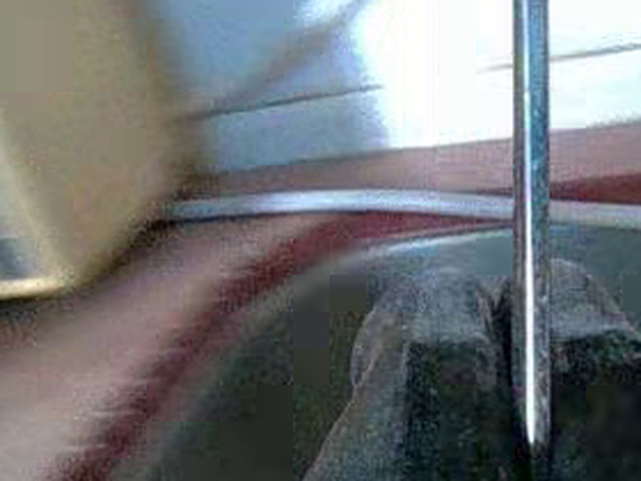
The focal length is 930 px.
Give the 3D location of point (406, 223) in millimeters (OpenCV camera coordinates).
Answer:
(40, -8, 423)

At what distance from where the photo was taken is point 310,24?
1.557 ft

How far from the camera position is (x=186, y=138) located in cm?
53.2

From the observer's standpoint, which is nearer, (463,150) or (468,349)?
(468,349)

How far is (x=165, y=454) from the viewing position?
1.166 feet

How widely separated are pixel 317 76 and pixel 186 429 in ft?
0.68

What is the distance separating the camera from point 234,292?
41.3 cm

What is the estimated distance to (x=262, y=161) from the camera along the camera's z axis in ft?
1.72

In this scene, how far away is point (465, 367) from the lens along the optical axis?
6.9 cm

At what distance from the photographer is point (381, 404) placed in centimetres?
6.8

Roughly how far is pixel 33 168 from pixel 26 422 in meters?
0.10

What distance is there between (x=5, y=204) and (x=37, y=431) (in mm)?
96

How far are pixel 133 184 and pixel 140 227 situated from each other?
30 millimetres

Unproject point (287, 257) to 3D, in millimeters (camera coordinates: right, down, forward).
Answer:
(-14, 8, 431)

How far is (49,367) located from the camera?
38.8 centimetres

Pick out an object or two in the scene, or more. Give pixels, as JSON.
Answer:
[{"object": "thin flat metal utensil", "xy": [529, 69]}]
